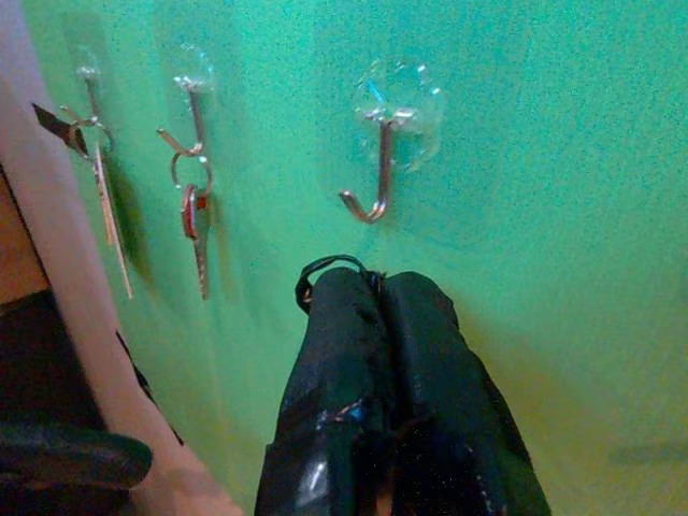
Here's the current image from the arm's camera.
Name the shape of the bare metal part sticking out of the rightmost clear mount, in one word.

Hook

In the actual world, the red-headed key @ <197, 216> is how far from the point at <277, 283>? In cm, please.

About 4.3 cm.

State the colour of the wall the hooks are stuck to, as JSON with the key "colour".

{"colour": "green"}

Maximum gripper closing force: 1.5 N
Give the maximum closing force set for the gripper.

1.5 N

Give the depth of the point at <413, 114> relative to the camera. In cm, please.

About 9.8 cm.

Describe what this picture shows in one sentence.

A black gripper reaches toward a green wall with three clear-backed metal hooks, two of which have items hanging from them by rings.

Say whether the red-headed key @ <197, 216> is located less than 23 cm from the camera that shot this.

Yes.

